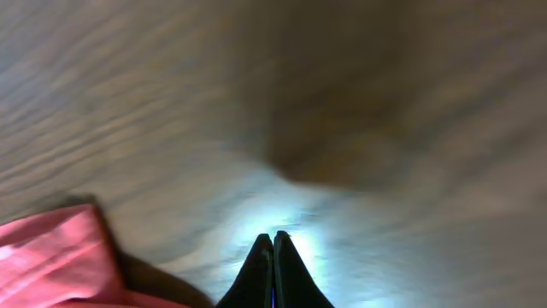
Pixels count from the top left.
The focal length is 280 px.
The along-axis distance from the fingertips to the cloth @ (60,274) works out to 2.9 centimeters.
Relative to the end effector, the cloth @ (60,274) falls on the left.
